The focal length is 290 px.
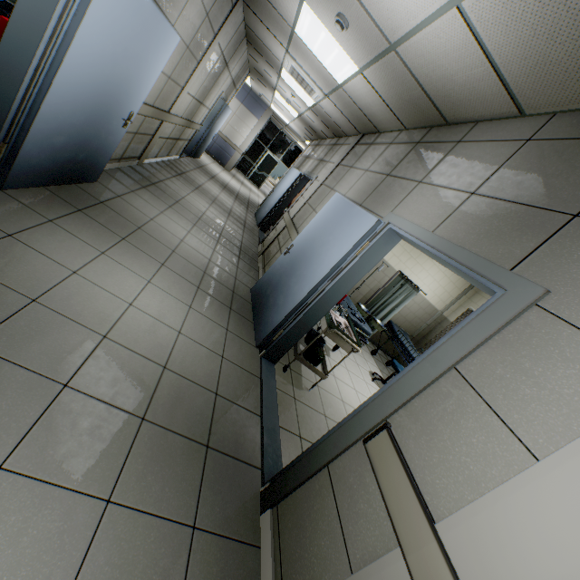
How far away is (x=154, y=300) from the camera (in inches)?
114

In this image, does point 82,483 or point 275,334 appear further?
point 275,334

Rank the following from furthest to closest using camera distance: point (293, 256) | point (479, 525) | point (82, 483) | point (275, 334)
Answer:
point (293, 256) > point (275, 334) > point (82, 483) > point (479, 525)

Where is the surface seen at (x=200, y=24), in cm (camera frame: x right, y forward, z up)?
(-126, 408, 373)

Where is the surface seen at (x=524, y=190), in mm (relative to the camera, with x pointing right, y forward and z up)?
(1510, 1869, 640)

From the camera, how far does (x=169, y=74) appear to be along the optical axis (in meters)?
4.26

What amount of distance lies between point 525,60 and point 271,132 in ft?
53.3

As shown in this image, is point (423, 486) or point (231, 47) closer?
point (423, 486)

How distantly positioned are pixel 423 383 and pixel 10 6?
7.43m

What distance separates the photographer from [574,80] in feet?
5.72

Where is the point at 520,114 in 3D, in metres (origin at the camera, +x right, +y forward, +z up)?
(1.81, 2.28, 1.38)

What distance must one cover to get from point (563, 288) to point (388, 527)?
1.38 m

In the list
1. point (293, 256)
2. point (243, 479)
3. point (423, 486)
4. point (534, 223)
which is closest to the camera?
point (423, 486)

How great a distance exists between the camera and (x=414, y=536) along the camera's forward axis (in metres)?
1.20

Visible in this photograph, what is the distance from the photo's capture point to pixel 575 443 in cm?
101

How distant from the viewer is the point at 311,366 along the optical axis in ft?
11.7

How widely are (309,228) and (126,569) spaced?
3770 millimetres

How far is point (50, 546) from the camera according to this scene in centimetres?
123

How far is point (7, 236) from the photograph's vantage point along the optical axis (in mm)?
2246

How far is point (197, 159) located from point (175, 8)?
7.56 m

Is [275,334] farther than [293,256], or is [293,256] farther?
[293,256]

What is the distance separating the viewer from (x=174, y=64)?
4.18 meters

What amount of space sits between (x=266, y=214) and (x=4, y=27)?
22.6ft
